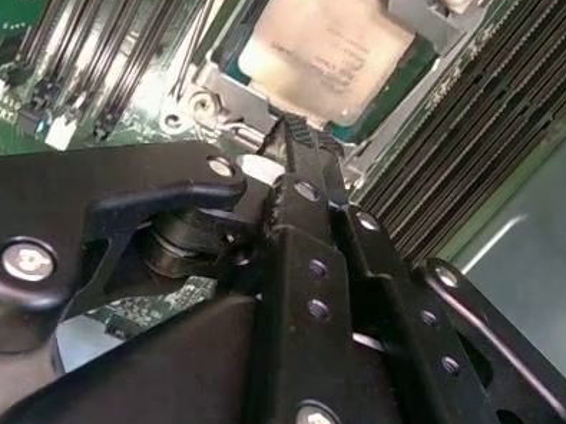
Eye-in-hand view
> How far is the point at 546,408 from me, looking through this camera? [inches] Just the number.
3.9
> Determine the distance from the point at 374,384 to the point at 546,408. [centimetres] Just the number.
3.5
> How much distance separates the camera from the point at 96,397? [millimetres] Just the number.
61
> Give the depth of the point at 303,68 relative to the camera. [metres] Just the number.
0.172
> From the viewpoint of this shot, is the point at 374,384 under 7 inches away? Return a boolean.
true
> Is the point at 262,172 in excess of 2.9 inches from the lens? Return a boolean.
true
